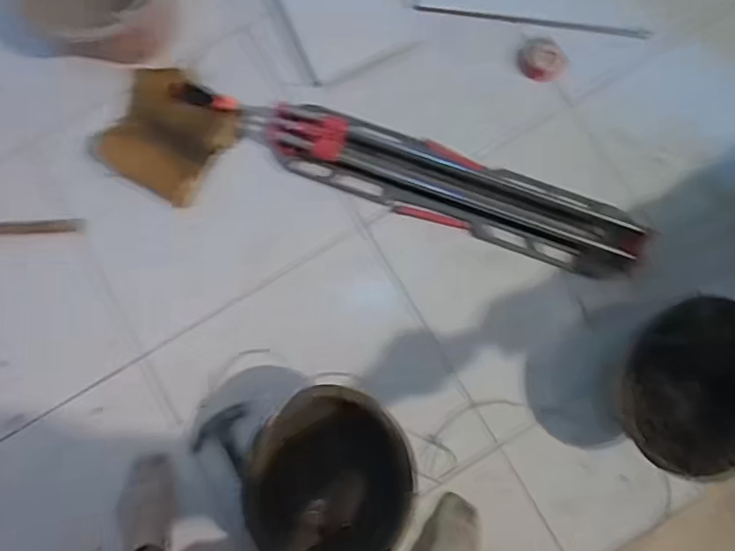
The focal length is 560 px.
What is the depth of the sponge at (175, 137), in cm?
110.8
